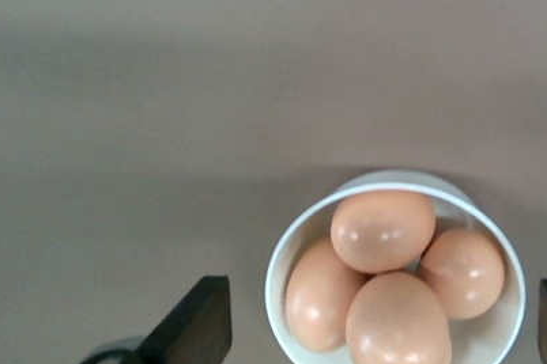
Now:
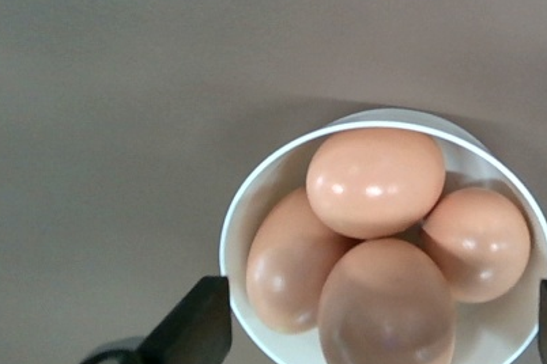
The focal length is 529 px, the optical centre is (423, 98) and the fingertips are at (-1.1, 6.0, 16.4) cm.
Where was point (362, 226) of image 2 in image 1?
[375, 264]
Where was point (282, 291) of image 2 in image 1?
[315, 319]
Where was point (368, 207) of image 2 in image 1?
[378, 249]
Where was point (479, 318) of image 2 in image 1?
[469, 331]
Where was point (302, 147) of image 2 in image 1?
[325, 209]
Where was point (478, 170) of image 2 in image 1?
[462, 215]
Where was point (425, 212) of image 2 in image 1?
[422, 250]
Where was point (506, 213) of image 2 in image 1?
[484, 248]
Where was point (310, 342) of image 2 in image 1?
[340, 359]
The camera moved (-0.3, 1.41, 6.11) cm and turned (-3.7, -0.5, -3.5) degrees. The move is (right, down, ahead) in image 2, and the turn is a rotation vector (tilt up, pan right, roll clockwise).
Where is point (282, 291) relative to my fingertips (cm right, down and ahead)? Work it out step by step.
Same point in image 1: (315, 319)
Lens distortion: small
Corrected for the turn = (315, 319) rotated by (3.7, 0.5, 3.5) degrees = (310, 273)
Disparity in x = 310 - 282 = 28 px
Pixels from centre = 310 - 423 = -113 px
Depth = (focal length · move right - pixels from centre · move ahead) / disparity = (529 · (-0.3) - (-113) · 6.11) / 28 = (-158.7 - (-690.43)) / 28 = 531.73 / 28 = 19.0 cm
Right of the camera = (x - centre x) · depth / focal length = (282 - 423) · 19.0 / 529 = -5.1 cm
Down from the camera = (y - centre y) · depth / focal length = (291 - 98) · 19.0 / 529 = 6.9 cm
Offset = (right, down, depth) - fingertips = (-5.1, 6.9, 19.0) - (-1.1, 6.0, 16.4) = (-4.0, 0.9, 2.6) cm
Between the fingers? no
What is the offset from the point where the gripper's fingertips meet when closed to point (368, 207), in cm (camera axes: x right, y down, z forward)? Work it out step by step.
Same point in image 1: (378, 249)
Lens distortion: small
Corrected for the turn = (378, 249) rotated by (3.7, 0.5, 3.5) degrees = (375, 210)
Disparity in x = 375 - 368 = 7 px, too small to triangulate
Depth ≈ 17.7 cm
Right of the camera = (x - centre x) · depth / focal length = (368 - 423) · 17.7 / 529 = -1.8 cm
Down from the camera = (y - centre y) · depth / focal length = (207 - 98) · 17.7 / 529 = 3.6 cm
Offset = (right, down, depth) - fingertips = (-1.8, 3.6, 17.7) - (-1.1, 6.0, 16.4) = (-0.7, -2.4, 1.3) cm
Between the fingers? no
